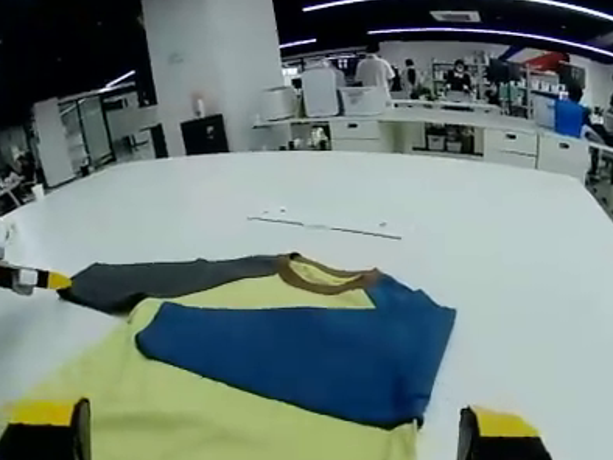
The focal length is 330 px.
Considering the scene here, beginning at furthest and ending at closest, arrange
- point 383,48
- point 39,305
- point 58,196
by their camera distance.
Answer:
1. point 383,48
2. point 58,196
3. point 39,305

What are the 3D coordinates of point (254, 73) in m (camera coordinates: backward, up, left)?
(-2.795, 1.467, 0.447)

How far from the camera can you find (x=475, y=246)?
1.507ft

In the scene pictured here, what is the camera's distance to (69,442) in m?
0.057

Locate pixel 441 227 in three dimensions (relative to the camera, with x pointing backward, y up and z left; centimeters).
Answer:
(-52.6, 0.7, -22.9)

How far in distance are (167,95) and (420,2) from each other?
15.109ft

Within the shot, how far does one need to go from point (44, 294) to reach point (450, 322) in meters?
0.609

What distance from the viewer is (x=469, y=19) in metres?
4.603

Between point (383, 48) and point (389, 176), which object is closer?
point (389, 176)

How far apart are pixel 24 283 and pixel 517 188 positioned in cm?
99.8

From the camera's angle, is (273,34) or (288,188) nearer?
(288,188)

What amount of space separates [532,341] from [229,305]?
34.3cm

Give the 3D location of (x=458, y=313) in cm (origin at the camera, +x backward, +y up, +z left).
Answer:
(-32.7, -8.8, -16.9)

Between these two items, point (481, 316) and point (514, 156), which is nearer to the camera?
point (481, 316)

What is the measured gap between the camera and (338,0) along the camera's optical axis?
3.999m

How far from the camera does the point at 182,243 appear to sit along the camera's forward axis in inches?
21.95

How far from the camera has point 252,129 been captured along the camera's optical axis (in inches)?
111.45

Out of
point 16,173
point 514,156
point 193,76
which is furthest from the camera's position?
point 16,173

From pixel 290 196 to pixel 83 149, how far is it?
6.044m

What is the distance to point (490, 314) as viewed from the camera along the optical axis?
1.039 feet

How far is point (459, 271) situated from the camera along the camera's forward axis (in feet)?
1.324

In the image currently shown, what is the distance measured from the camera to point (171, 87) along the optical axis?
8.903 ft

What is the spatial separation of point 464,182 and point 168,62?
2.906m
